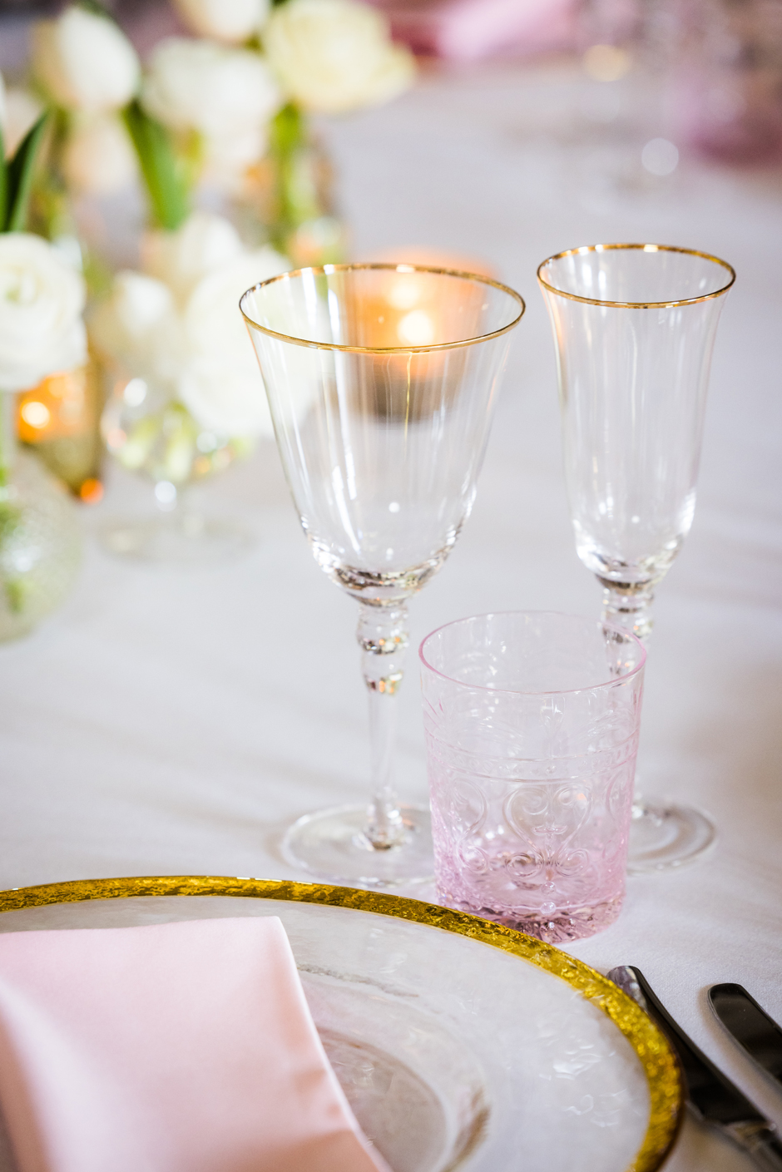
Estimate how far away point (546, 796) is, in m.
1.009
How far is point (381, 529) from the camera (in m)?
1.039
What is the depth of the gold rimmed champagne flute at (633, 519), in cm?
106.2
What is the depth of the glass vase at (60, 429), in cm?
135.3
